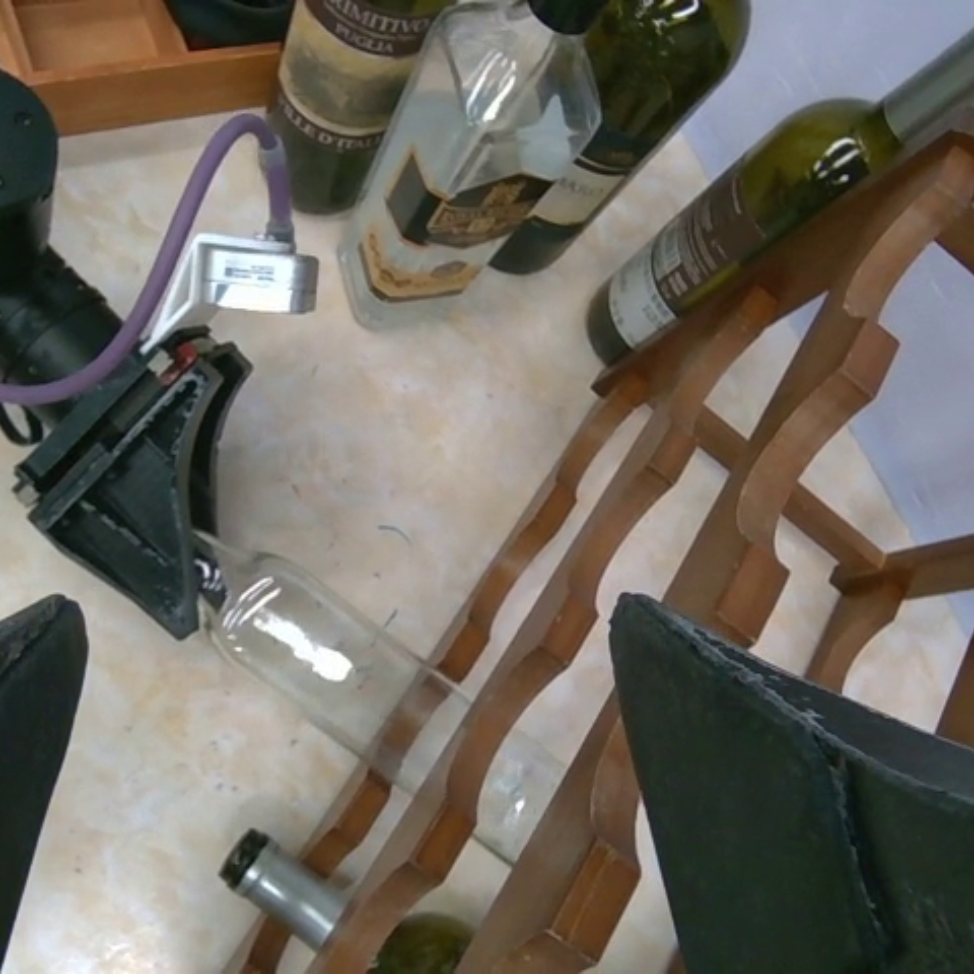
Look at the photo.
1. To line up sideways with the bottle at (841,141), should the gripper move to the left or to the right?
right
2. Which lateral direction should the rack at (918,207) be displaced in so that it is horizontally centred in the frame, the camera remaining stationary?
left
